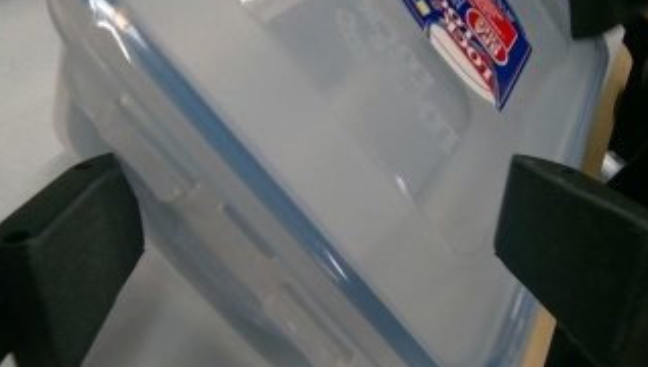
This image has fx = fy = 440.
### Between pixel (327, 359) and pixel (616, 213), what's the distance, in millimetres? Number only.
61

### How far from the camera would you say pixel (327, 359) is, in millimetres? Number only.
95

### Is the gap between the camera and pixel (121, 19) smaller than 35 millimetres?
No.

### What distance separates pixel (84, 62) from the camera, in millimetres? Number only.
77

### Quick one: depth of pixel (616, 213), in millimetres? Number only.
76

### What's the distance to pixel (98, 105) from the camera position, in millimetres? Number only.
81

